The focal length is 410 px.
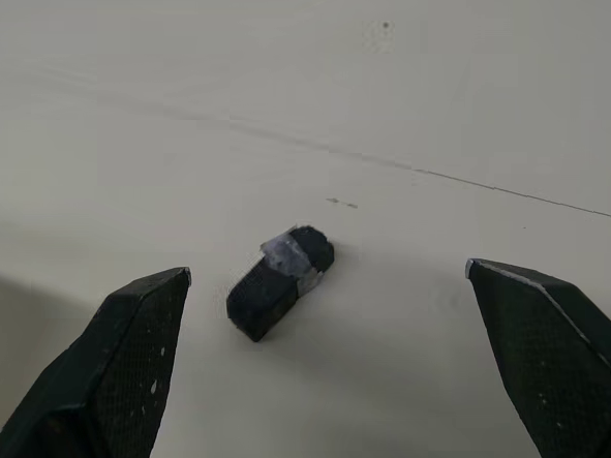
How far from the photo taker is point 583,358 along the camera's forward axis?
0.209 ft

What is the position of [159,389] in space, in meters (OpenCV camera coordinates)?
(-0.029, 0.032, 0.079)

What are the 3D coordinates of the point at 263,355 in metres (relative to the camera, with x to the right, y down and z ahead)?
(-0.014, 0.041, 0.131)

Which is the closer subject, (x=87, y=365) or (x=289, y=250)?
(x=87, y=365)

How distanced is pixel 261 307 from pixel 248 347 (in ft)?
0.057

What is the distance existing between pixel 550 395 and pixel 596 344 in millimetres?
14

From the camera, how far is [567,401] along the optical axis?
2.65 inches

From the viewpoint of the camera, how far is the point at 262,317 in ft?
0.409

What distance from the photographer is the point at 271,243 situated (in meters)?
0.139

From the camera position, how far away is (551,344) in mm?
71

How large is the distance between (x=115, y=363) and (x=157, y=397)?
21 mm

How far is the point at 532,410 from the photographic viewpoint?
7.7 cm

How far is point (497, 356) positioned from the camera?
91 mm

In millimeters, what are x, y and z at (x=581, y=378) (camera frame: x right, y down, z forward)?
(43, 24, 64)

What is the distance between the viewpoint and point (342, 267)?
15.2 cm

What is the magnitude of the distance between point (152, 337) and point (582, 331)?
0.074 m

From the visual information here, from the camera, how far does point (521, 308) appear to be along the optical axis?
0.263ft
